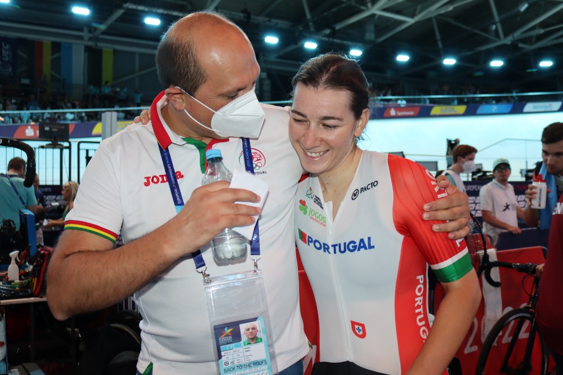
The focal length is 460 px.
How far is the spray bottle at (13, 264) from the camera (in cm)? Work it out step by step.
Edge pixels: (13, 251), (13, 281)
Physical span ≈ 26.2 cm
Span in pixels = 281 - 251 = 30 px
Distance from the camera = focal length × physical span / span in pixels = 460 × 26.2 / 30 = 401.7 cm
